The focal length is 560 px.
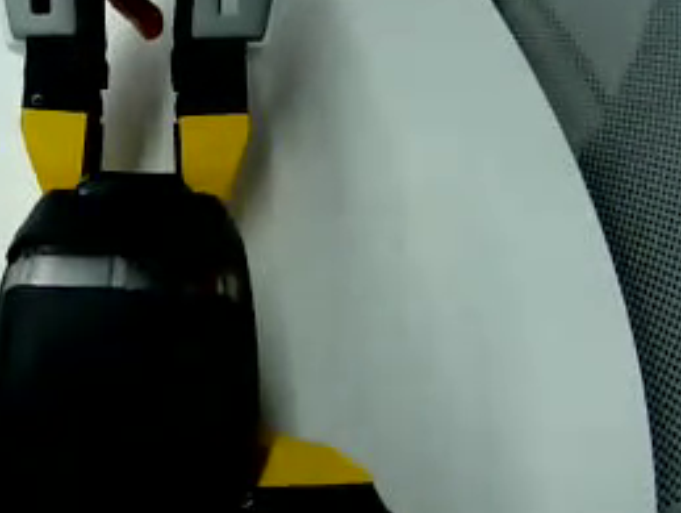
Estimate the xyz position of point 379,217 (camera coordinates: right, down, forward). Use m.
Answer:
(0.015, -0.014, 0.209)

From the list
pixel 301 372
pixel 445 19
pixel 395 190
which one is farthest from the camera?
pixel 445 19

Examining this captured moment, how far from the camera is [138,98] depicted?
205mm

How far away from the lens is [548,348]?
0.661ft

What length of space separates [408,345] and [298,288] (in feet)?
0.140

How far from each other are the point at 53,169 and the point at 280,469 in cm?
11.2

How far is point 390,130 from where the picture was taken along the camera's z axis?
23.4 centimetres

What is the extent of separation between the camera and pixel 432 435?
0.172 metres

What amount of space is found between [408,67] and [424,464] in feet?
0.597

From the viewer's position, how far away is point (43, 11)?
0.456 feet

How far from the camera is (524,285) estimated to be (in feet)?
0.700

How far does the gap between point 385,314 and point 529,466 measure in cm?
7.8

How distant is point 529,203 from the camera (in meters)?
0.237

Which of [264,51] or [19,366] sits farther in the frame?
[264,51]

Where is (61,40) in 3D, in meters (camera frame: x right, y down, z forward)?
(-0.082, -0.066, 0.142)

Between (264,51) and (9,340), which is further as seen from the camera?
(264,51)

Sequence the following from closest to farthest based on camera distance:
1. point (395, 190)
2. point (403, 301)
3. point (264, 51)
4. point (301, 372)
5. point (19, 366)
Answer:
point (19, 366) < point (301, 372) < point (403, 301) < point (395, 190) < point (264, 51)

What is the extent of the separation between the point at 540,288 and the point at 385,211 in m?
0.073

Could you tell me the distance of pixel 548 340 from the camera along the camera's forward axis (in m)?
0.203

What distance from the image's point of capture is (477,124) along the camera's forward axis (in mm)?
253

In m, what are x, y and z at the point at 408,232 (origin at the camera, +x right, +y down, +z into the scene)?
(0.026, -0.008, 0.209)

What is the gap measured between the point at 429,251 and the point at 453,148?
5.7 centimetres

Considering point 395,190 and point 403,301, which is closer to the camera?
point 403,301
